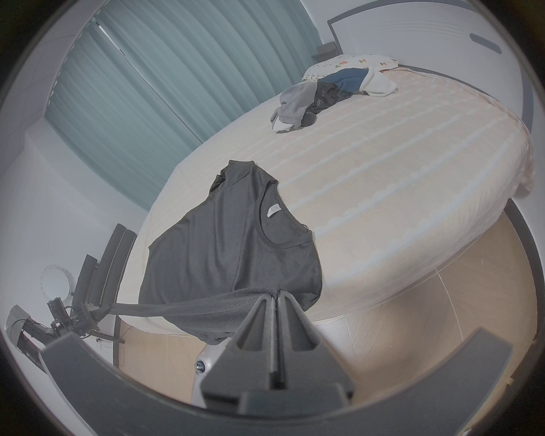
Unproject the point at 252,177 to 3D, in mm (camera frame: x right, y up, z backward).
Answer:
(-55, 110, -391)

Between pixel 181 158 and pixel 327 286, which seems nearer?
pixel 327 286

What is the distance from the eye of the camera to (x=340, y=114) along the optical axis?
391 mm

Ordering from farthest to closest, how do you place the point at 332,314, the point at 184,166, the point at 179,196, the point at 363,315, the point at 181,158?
1. the point at 181,158
2. the point at 184,166
3. the point at 179,196
4. the point at 363,315
5. the point at 332,314

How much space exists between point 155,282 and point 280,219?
17.62 inches

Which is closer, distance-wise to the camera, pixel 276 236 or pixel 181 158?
pixel 276 236

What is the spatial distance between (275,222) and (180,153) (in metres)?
1.903

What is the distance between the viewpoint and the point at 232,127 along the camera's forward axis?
1.002 m

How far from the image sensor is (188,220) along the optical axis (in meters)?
0.455

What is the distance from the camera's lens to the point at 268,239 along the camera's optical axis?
0.862 feet

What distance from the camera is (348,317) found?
1.481ft

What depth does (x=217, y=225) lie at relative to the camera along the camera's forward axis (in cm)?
36.1

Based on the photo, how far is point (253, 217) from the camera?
31.3 cm

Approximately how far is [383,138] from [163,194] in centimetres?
128.4

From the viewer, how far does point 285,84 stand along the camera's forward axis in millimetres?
1209

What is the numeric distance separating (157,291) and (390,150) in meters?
0.690

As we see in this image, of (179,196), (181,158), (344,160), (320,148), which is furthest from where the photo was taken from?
(181,158)

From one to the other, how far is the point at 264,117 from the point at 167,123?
4.404ft

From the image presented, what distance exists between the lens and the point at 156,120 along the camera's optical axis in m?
1.196

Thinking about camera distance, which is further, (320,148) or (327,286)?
(320,148)

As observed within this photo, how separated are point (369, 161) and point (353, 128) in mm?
149

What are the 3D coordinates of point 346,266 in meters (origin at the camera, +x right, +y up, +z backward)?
(0.101, -0.066, -0.184)

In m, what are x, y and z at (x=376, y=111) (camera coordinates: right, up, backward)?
(0.305, 0.311, -0.316)
